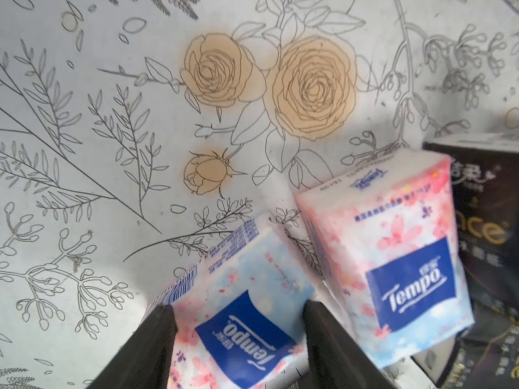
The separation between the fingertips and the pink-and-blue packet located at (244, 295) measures 14 mm.
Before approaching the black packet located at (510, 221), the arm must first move 90 mm to the right and 40 mm up.
